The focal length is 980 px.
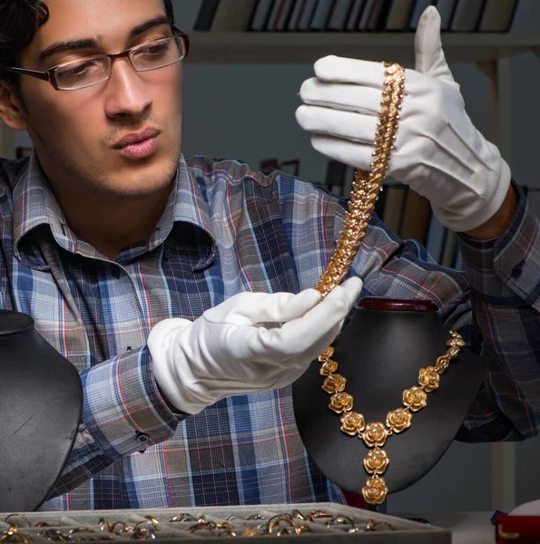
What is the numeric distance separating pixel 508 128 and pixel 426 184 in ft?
4.17

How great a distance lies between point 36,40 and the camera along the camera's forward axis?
5.08ft

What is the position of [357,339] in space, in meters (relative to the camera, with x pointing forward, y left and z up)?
(1.37, -0.12, -0.09)

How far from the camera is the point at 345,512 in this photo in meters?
0.94

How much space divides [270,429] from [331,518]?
686 mm

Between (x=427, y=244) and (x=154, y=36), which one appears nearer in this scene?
(x=154, y=36)

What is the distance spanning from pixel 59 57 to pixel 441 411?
31.2 inches

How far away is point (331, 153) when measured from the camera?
1.20 m

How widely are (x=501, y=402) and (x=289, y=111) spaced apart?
1544mm

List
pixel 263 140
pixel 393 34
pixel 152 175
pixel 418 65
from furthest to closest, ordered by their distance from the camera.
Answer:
1. pixel 263 140
2. pixel 393 34
3. pixel 152 175
4. pixel 418 65

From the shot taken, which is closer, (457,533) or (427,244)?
(457,533)

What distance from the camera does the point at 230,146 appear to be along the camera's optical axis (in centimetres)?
284

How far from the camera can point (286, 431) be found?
161 cm

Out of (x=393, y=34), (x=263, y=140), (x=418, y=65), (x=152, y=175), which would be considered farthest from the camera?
(x=263, y=140)

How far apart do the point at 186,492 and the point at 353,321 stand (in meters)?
0.41

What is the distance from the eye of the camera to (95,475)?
150 cm

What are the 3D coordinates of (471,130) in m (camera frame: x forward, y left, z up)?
(1.28, -0.26, 0.19)

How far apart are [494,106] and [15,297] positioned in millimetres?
1387

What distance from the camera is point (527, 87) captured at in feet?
9.57

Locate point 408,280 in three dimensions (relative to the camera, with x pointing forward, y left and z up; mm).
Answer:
(1625, -230, -14)

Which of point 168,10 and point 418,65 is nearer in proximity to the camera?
point 418,65

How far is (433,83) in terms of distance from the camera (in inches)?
47.8

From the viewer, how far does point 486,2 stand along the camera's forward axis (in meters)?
2.38
